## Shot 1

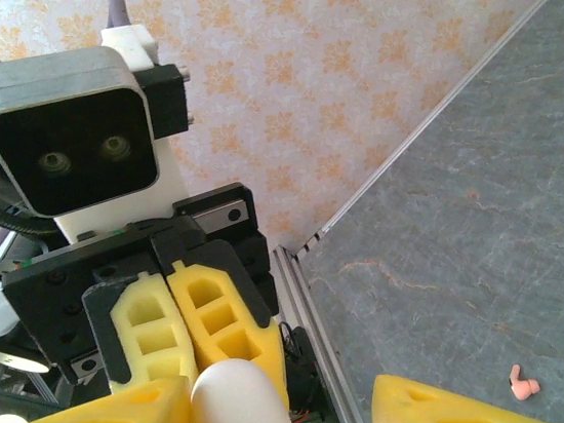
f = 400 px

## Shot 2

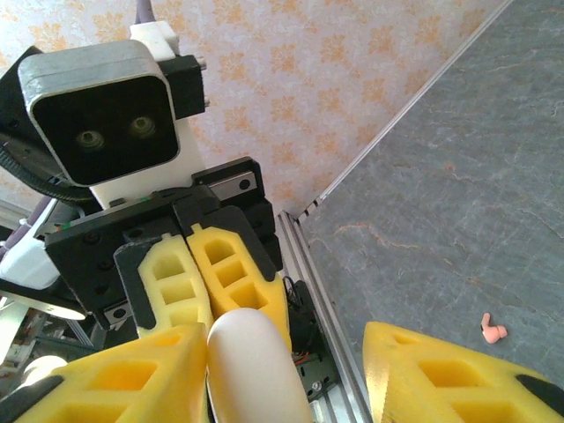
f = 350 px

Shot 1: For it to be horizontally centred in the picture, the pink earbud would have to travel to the left.
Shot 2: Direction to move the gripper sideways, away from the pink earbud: left.
